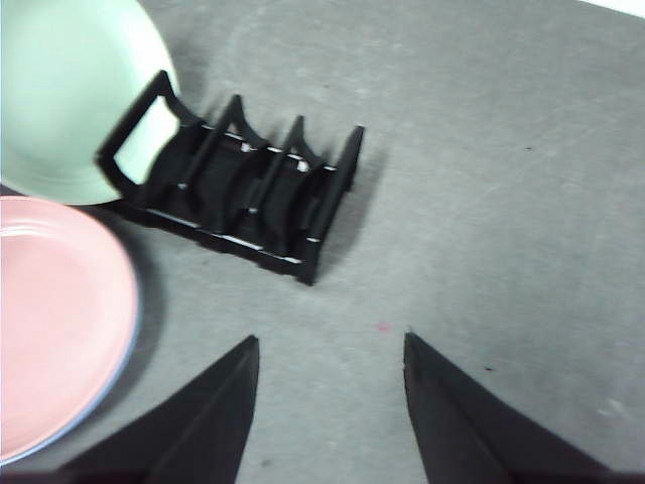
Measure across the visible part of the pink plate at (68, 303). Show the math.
Physical size ≈ 16.7 cm
Edges: (68, 208), (68, 429)
Size in the image = 429 - 208 = 221 px
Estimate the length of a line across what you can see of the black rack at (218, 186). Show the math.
Physical size ≈ 11.8 cm
Edges: (197, 241), (243, 114)
Size in the image = sqrt((243 - 197)^2 + (241 - 114)^2) = 135 px
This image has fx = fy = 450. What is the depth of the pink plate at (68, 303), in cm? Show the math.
Distance from the camera = focal length * physical size / size in the image = 450 * 16.7 / 221 = 34.0 cm
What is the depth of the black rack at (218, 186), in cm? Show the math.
Distance from the camera = focal length * physical size / size in the image = 450 * 11.8 / 135 = 39.3 cm
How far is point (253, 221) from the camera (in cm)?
33.8
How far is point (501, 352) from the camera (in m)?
0.374
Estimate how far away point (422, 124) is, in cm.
48.4
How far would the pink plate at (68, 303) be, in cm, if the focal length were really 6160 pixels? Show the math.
Distance from the camera = focal length * physical size / size in the image = 6160 * 16.7 / 221 = 465.5 cm
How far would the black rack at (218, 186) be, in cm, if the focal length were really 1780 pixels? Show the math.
Distance from the camera = focal length * physical size / size in the image = 1780 * 11.8 / 135 = 155.6 cm
